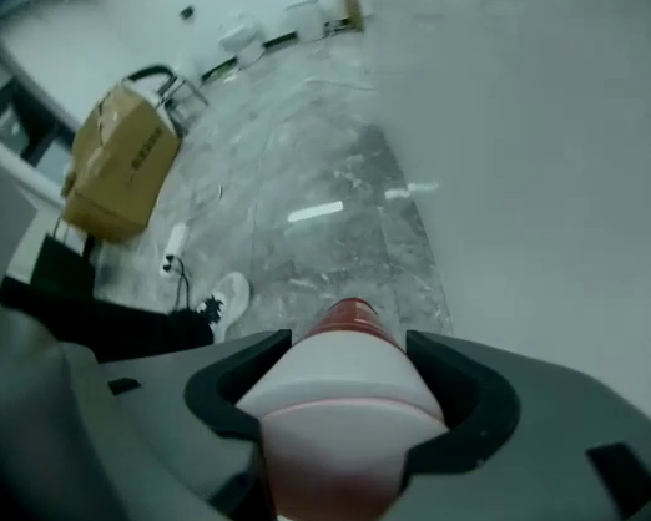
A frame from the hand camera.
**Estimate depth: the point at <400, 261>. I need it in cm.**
44.4 centimetres

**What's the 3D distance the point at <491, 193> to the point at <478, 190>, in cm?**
2.9 centimetres

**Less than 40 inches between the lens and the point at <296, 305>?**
Yep

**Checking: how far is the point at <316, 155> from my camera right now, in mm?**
626 millimetres

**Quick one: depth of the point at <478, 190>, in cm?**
18.4 centimetres

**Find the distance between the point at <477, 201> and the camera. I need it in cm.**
19.5 centimetres

